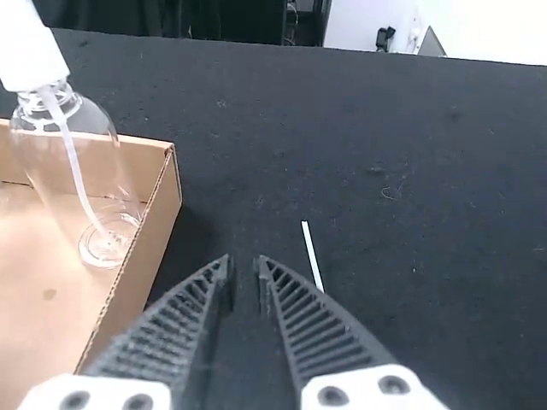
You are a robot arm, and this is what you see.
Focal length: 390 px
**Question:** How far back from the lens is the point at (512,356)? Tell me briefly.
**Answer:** Around 19.6 cm.

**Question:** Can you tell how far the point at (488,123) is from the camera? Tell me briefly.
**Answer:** Somewhere near 30.6 cm.

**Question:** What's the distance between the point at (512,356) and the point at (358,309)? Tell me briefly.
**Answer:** Just about 7.9 cm.

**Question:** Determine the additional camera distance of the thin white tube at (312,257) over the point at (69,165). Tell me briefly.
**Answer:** 5.5 cm.

